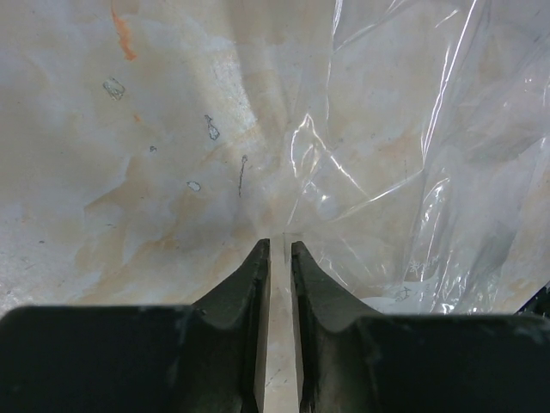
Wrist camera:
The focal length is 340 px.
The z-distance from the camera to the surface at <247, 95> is 5.5 in.
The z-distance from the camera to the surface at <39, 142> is 4.4 in.
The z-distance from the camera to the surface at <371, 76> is 6.6 in.
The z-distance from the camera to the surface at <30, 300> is 5.0 in.
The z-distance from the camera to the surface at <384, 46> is 6.5 in.
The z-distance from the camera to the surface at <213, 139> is 5.5 in.
